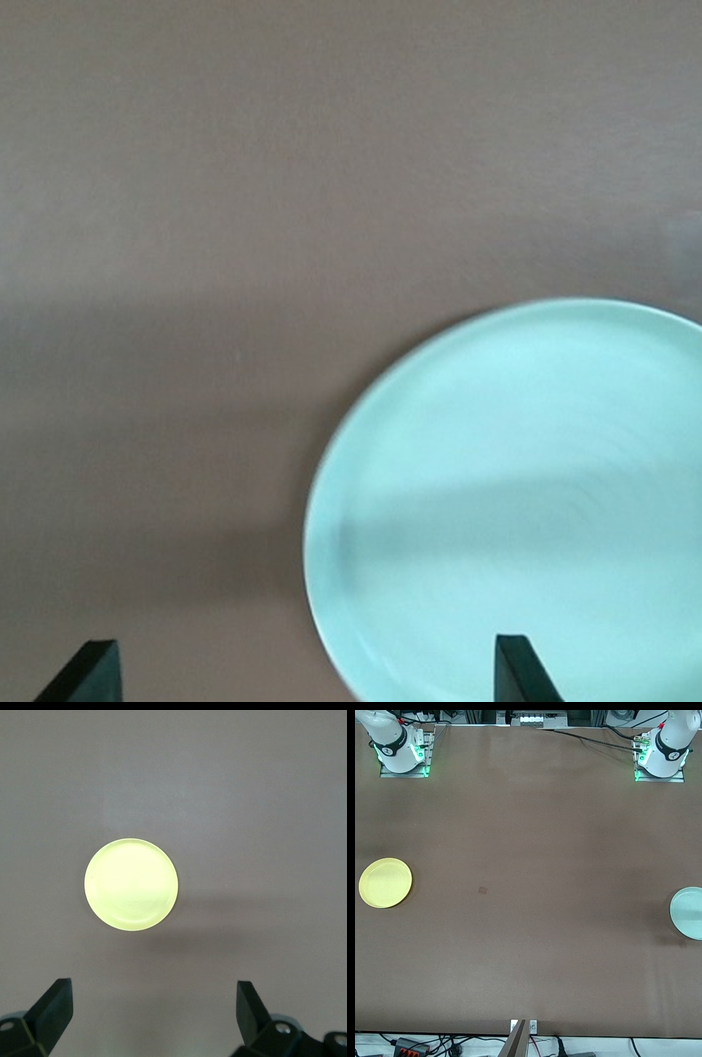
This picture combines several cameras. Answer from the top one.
In the wrist camera image, what side-to-side and up-down translation aligns the tool tip with the green plate @ (567, 535)?

3.7 inches to the right, then 0.2 inches up.

The green plate @ (567, 535) is how far from the camera?

9.8 inches.

